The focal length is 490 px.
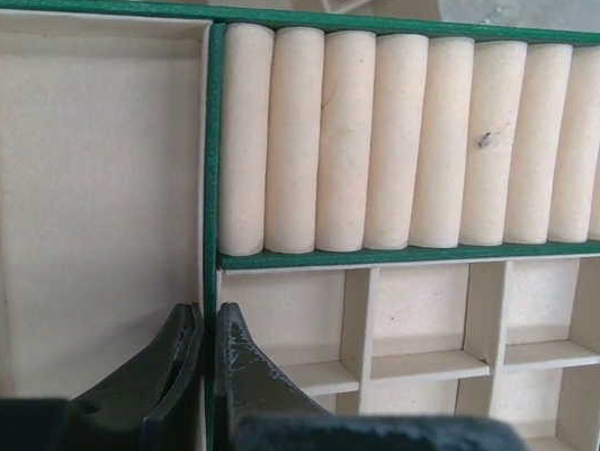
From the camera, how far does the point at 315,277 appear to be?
0.16m

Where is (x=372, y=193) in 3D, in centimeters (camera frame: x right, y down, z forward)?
(2.1, -0.9, 14.7)

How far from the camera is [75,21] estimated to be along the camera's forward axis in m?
0.11

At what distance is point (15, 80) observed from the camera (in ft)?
0.40

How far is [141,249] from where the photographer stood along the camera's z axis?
141 mm

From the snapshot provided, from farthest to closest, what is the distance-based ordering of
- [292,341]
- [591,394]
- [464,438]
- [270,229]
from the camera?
[591,394] > [292,341] > [270,229] > [464,438]

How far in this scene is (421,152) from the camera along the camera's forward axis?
0.494 feet

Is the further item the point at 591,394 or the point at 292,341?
the point at 591,394

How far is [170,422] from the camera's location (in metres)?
0.06

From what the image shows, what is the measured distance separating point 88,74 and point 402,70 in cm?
8.7

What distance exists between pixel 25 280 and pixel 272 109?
8.7 centimetres

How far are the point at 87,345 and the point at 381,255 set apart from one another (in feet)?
0.31

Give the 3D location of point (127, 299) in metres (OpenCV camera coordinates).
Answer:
(-0.053, 0.023, 0.143)

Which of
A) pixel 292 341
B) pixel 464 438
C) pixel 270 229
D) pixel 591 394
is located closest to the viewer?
pixel 464 438

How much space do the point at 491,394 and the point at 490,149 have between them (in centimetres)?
8.5

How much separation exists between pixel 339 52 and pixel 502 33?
0.05 metres

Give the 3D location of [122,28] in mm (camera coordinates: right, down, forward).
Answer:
(-47, -52, 122)

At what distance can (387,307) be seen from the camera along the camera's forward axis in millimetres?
170

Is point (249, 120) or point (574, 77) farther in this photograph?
point (574, 77)

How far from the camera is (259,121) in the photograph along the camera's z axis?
5.14 inches

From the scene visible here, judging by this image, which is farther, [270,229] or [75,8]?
[270,229]

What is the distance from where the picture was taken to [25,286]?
0.13m

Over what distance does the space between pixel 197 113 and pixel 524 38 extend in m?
0.10
